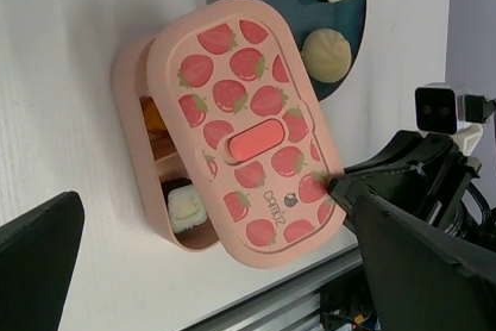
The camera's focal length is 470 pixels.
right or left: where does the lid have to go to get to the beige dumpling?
right
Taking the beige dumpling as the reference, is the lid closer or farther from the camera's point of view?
closer
